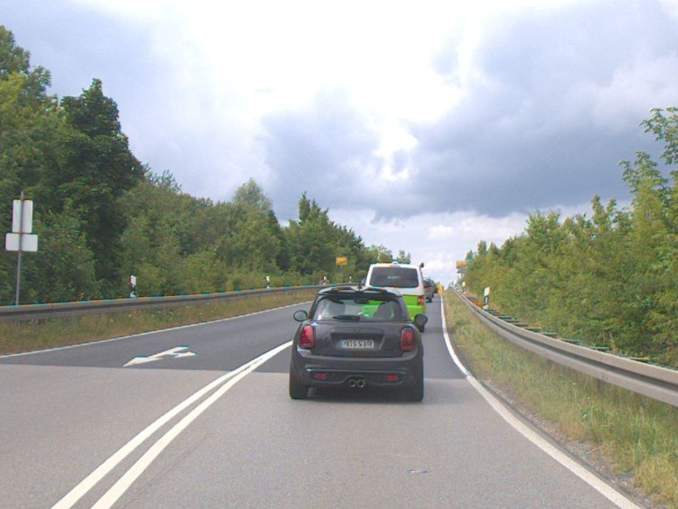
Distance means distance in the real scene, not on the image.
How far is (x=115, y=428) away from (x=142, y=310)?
71.2 feet

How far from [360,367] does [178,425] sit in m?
2.88

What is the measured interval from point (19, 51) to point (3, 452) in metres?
41.1

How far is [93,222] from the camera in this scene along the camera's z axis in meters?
37.8

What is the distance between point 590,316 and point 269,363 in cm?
669

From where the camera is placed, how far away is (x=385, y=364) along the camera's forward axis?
47.3 ft

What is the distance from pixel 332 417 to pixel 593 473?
4.30 m

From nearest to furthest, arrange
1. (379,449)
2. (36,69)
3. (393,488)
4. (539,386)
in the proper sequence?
1. (393,488)
2. (379,449)
3. (539,386)
4. (36,69)

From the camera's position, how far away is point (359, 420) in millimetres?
13143

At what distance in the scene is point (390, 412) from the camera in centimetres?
1382

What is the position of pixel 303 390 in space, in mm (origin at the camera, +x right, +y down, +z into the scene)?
(-436, 1612, 14662)

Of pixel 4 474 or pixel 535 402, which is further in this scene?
pixel 535 402

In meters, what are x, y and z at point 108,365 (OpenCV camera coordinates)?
(-3.81, 1.76, 19.77)

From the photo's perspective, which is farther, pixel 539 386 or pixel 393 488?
pixel 539 386

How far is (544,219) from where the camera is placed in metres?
49.6

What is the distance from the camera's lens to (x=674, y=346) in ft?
51.6

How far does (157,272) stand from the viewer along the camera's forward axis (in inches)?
1634

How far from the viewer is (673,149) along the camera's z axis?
1940 centimetres

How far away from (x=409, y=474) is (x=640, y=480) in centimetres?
181

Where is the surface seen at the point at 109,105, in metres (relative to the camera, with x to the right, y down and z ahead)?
(-7.06, -4.38, 36.96)

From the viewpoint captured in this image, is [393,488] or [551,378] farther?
[551,378]

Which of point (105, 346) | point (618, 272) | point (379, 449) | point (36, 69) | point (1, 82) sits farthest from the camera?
point (36, 69)

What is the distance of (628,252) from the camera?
1791cm
